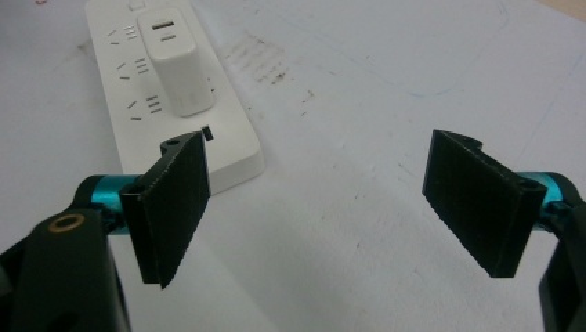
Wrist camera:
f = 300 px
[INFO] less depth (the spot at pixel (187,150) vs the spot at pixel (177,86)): the spot at pixel (187,150)
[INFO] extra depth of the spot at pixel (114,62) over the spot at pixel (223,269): 4.5 centimetres
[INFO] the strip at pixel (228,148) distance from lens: 19.3 centimetres
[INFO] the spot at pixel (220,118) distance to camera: 20.5 centimetres
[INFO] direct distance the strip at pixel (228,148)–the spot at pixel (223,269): 7.6 centimetres
